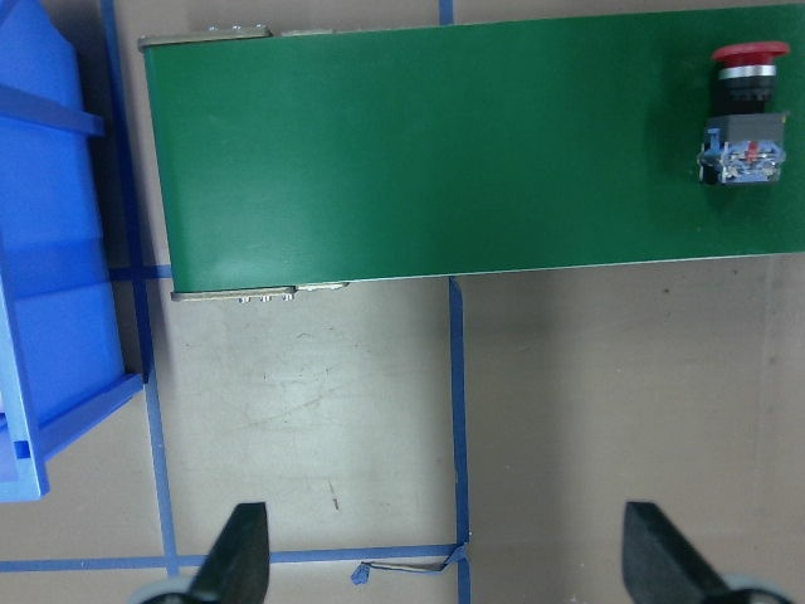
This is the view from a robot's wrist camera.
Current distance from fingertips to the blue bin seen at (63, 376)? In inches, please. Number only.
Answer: 12.1
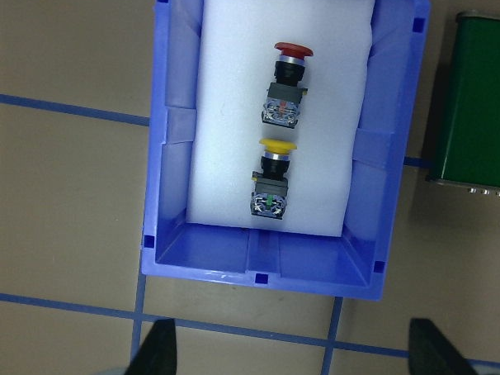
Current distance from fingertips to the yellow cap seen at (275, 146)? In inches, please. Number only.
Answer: 9.3
